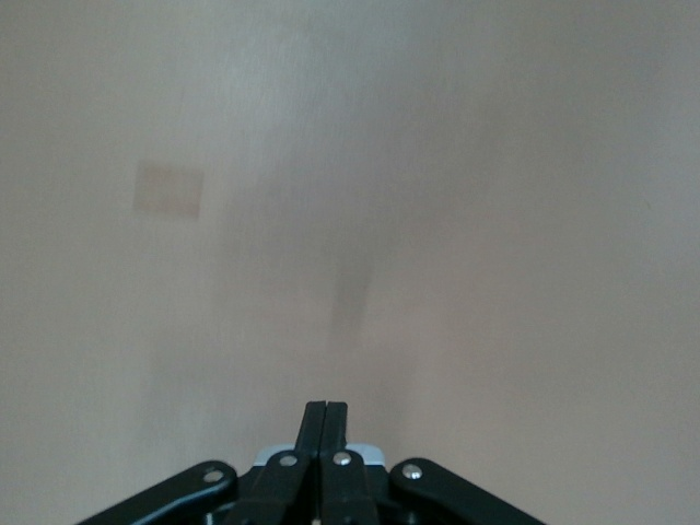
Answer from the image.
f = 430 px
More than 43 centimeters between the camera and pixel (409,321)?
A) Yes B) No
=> B) No
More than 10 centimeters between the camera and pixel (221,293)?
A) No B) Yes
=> B) Yes
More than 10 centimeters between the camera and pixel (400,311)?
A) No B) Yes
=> B) Yes
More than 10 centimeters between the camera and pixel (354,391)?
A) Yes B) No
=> A) Yes
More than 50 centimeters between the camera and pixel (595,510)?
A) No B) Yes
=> A) No
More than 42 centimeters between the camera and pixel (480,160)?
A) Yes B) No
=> B) No
